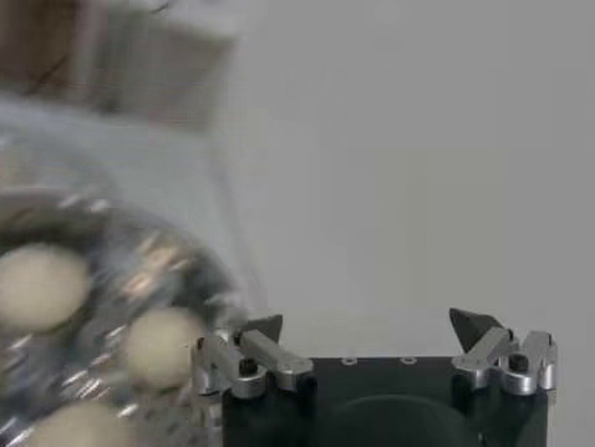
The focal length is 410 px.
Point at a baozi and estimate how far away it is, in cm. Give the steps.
Location: (34, 289)
Edge pixels: (16, 249), (55, 326)
Apparent span = √((55 - 16)² + (326 - 249)²) = 86 px
True span ≈ 7.5 cm
Depth = focal length · true span / apparent span = 410 · 7.5 / 86 = 35.8 cm
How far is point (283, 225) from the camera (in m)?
0.650
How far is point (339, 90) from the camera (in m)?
0.563
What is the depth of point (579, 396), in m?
0.320
